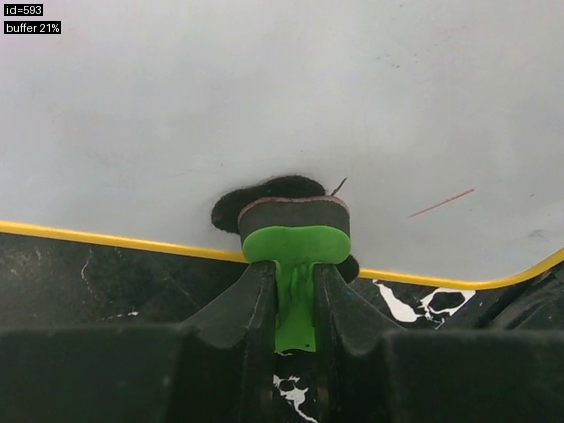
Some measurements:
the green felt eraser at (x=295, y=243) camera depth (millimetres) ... 129
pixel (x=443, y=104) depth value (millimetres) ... 118
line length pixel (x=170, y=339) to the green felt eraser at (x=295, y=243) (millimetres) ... 95
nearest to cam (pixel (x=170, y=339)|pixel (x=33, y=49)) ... pixel (x=170, y=339)
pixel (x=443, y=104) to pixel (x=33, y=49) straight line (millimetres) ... 121
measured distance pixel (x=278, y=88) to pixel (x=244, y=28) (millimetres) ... 20
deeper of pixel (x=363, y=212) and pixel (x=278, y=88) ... pixel (x=363, y=212)
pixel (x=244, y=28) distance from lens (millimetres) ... 102
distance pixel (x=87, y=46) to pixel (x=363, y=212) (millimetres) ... 106
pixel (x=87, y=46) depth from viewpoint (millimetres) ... 107
